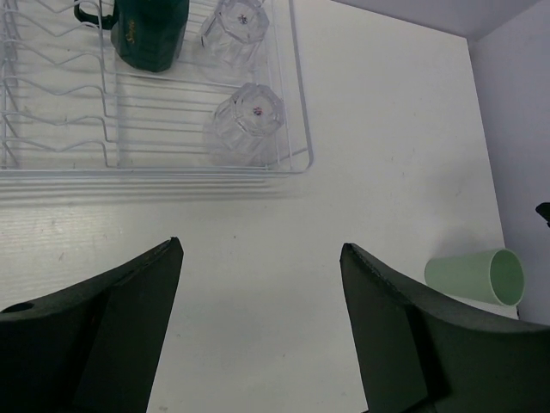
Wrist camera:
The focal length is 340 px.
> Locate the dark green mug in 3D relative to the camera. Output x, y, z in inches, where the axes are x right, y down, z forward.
(-5.2, -7.5, 13.9)
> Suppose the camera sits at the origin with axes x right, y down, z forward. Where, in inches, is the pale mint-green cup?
(12.3, 3.9, 19.2)
